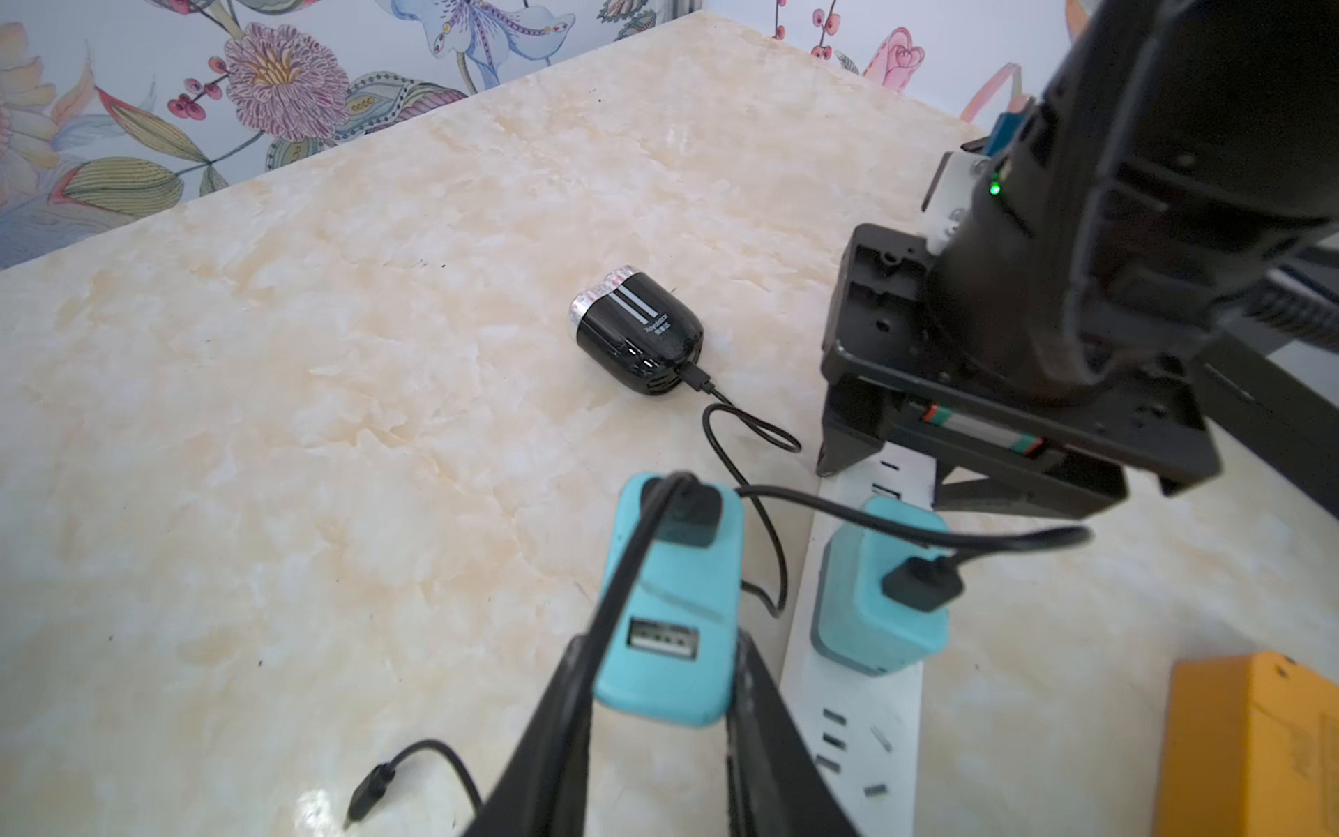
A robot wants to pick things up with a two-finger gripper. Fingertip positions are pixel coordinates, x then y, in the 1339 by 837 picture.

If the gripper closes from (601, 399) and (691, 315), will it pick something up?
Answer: Yes

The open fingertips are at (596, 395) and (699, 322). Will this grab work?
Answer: Yes

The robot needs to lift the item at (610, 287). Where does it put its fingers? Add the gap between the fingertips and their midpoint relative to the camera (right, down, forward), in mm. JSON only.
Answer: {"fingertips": [[562, 343], [709, 338]], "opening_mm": 84, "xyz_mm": [-10, -33, 268]}

